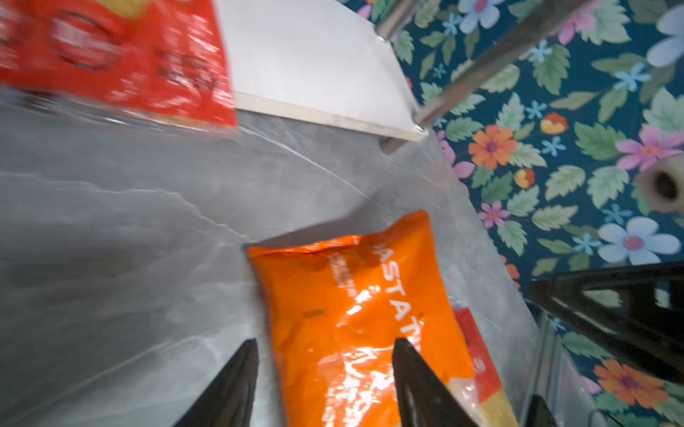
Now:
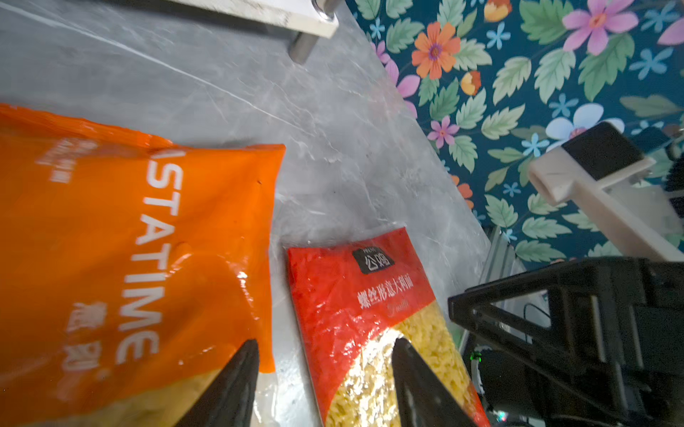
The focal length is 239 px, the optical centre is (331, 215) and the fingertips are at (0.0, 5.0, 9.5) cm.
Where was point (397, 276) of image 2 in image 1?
[473, 357]
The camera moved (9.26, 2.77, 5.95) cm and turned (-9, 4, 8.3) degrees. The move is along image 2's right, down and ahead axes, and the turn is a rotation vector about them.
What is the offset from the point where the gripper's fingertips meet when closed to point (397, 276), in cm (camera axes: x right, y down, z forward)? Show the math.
Match in image 1: (473, 357)
Lens distortion: small
Corrected for the turn = (473, 357) rotated by (9, -4, -8.3) degrees = (457, 288)
Disparity in x = 457 − 397 = 60 px
Pixels from centre = 457 − 331 = 126 px
Depth = (focal length × move right − pixels from centre × move ahead) ÷ disparity = (239 × 9.26 − 126 × 5.95) ÷ 60 = (2213.14 − 749.7) ÷ 60 = 1463.44 ÷ 60 = 24.4 cm
Right of the camera ≈ 6.8 cm
Down from the camera ≈ 5.9 cm
Offset = (right, down, depth) − fingertips = (6.8, 5.9, 24.4) − (0.0, 5.0, 9.5) = (6.8, 0.9, 14.9) cm
Between the fingers? no
